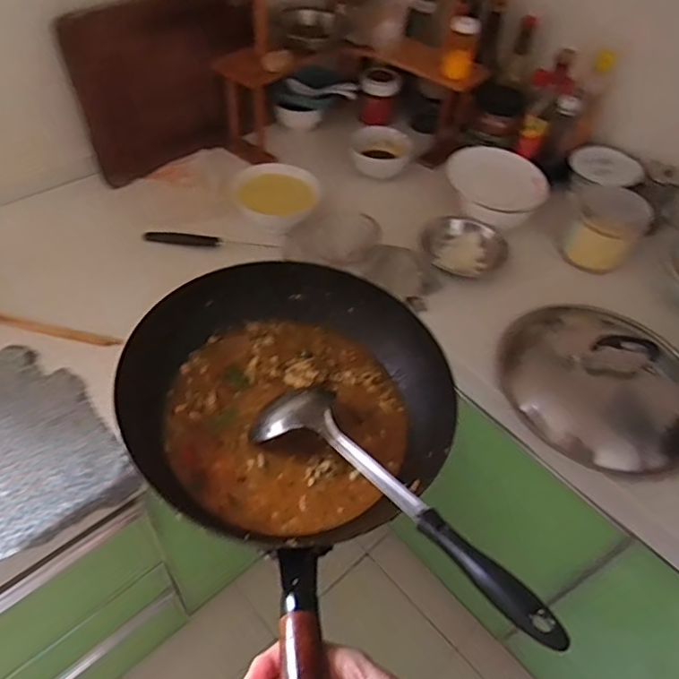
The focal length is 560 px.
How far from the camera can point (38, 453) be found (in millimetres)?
665

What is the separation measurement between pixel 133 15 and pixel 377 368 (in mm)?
702

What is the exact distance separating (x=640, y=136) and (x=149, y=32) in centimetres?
116.8

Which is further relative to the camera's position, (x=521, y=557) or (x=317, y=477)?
(x=521, y=557)

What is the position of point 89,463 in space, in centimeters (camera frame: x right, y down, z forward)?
(-29.6, 14.7, 65.8)

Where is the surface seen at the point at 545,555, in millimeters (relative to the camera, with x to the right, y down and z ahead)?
(501, 524, 1350)

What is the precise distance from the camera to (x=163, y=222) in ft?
3.040

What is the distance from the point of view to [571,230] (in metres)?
0.940

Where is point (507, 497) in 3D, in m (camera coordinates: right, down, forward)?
(0.415, 0.391, 1.376)

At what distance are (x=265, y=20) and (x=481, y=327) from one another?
0.610m

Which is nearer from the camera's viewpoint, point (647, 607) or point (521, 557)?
point (647, 607)

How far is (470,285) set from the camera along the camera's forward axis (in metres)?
0.945

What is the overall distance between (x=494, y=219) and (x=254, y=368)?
564 mm

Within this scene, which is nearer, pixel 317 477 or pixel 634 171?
pixel 317 477

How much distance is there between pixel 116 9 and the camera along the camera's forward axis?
2.790 ft

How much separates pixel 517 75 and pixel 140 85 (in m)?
0.693

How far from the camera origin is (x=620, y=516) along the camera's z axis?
704 millimetres

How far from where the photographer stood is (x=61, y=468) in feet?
2.145

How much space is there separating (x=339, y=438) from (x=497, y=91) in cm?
86.6

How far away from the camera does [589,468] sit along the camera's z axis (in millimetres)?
711

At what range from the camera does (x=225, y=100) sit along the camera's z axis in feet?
3.426

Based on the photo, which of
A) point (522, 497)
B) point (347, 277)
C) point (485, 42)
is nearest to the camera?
point (347, 277)

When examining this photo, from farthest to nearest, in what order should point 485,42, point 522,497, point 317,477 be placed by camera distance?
point 522,497, point 485,42, point 317,477
